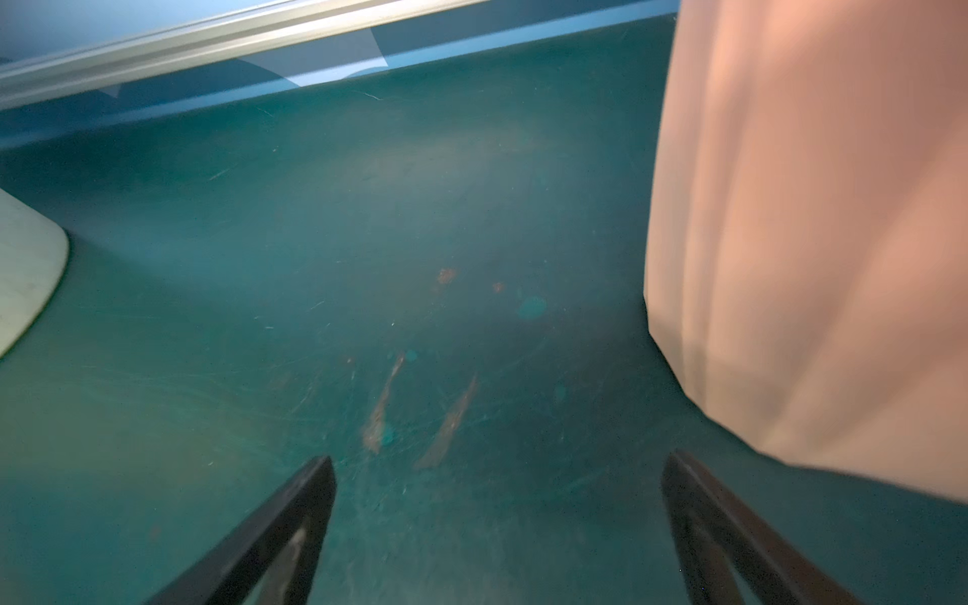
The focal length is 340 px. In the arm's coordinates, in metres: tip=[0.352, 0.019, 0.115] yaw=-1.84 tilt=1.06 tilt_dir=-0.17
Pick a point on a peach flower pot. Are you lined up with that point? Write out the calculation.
Peach flower pot: pixel (811, 235)
Going straight down, the gripper lands at: (525, 504)
Offset right in the image ~ 0.077 m
Offset up in the image ~ 0.042 m
Image right, in the arm's axes = (cos(yaw), sin(yaw)) = (cos(-1.84), sin(-1.84)) = (-0.266, -0.964)
Image up, in the arm's axes = (-sin(yaw), cos(yaw)) = (0.964, -0.266)
Move = offset right * image right + offset up * image up = 0.077 * (-0.266, -0.964) + 0.042 * (0.964, -0.266) = (0.020, -0.085) m
Goal = tip + move = (0.352, 0.019) + (0.020, -0.085) = (0.372, -0.066) m
Distance to move = sqrt(0.020**2 + (-0.085)**2) = 0.087 m
Lined up (within 0.02 m)? 0.087 >= 0.02, so no
